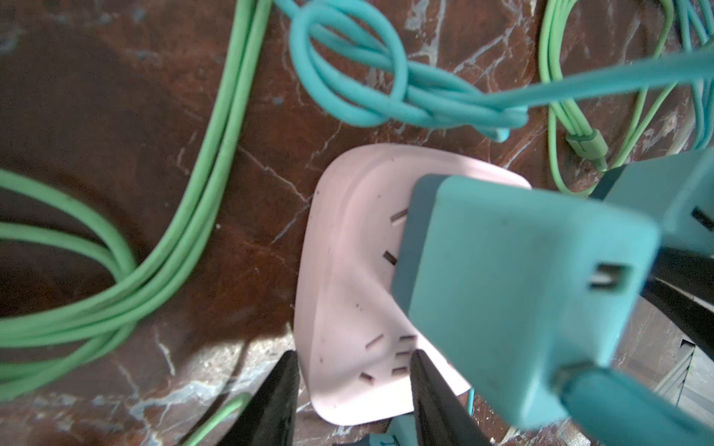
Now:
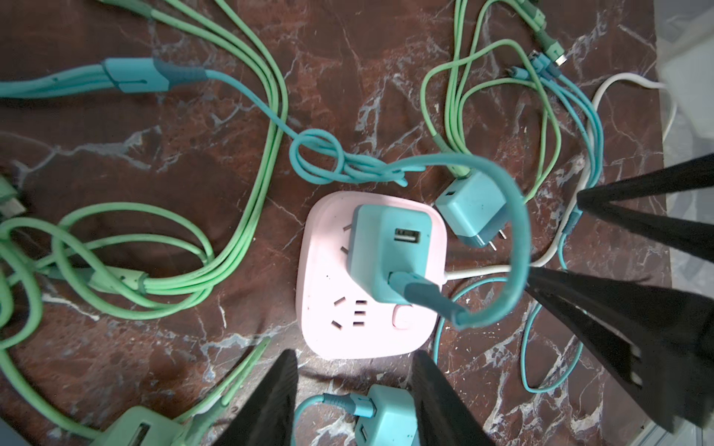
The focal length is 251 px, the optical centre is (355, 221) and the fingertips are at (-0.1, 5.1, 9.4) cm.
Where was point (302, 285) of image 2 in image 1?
[312, 321]
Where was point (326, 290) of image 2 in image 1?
[354, 329]
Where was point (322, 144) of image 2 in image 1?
[357, 38]
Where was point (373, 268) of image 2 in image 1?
[520, 351]
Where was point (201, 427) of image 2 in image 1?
out of view
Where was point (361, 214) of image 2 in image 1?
[455, 203]
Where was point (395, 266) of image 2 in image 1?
[572, 352]
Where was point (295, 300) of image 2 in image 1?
[294, 328]
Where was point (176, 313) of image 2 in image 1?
[67, 373]
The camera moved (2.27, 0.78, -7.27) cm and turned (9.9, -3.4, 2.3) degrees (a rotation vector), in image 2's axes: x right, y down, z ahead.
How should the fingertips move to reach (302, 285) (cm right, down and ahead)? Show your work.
In image 1: (312, 321)
Lens distortion: small
Corrected for the turn = (312, 321) rotated by (-9.9, 3.4, -2.3) degrees = (329, 376)
Shift in y = 376 - 285 = 91 px
Pixels from centre = 376 - 221 = 155 px
Depth = (focal length * move down - pixels from centre * move ahead) / shift = (251 * 0.78 - 155 * (-7.27)) / 91 = (195.78 - (-1126.85)) / 91 = 1322.63 / 91 = 14.5 cm
Right of the camera: about -3.0 cm
Down from the camera: about 3.5 cm
From the fingertips = (right, down, depth) - fingertips = (-3.0, 3.5, 14.5) - (-0.1, 5.1, 9.4) = (-2.9, -1.6, 5.1) cm
Between the fingers? no
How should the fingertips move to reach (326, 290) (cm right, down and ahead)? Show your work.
In image 1: (354, 329)
Lens distortion: small
Corrected for the turn = (354, 329) rotated by (-9.9, 3.4, -2.3) degrees = (375, 385)
Shift in y = 385 - 290 = 95 px
Pixels from centre = 385 - 221 = 164 px
Depth = (focal length * move down - pixels from centre * move ahead) / shift = (251 * 0.78 - 164 * (-7.27)) / 95 = (195.78 - (-1192.28)) / 95 = 1388.06 / 95 = 14.6 cm
Right of the camera: about -1.7 cm
Down from the camera: about 3.7 cm
From the fingertips = (right, down, depth) - fingertips = (-1.7, 3.7, 14.6) - (-0.1, 5.1, 9.4) = (-1.6, -1.4, 5.2) cm
Between the fingers? no
